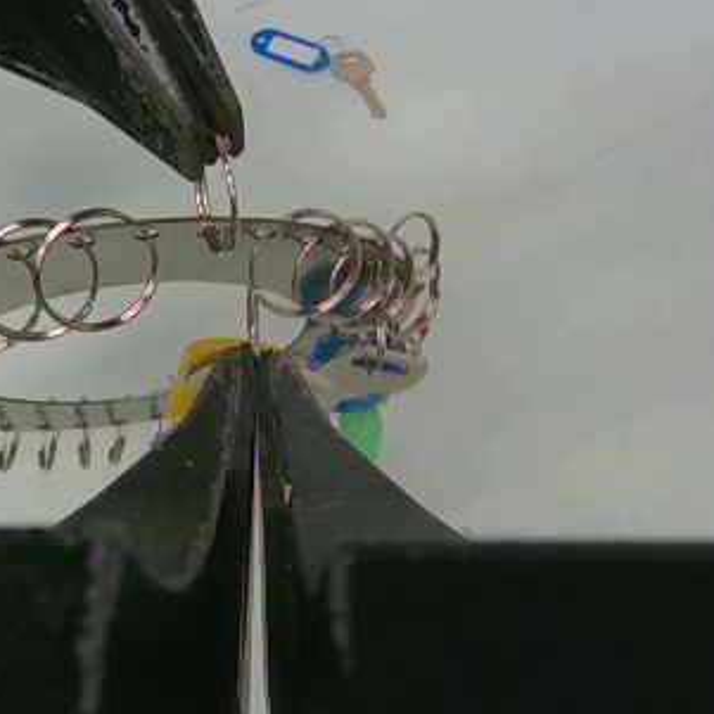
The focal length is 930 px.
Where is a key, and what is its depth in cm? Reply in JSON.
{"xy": [352, 65], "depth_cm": 55.0}
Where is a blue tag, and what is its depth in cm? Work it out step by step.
Position in the image: (278, 46)
Opposite edges: (252, 37), (328, 63)
Apparent size = sqrt((328 - 252)^2 + (63 - 37)^2) = 80 px
True size: about 4.9 cm
Depth = focal length * true size / apparent size = 930 * 4.9 / 80 = 57.0 cm
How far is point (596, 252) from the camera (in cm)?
48.9
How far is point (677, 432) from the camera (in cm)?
43.6
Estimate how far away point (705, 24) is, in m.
0.588
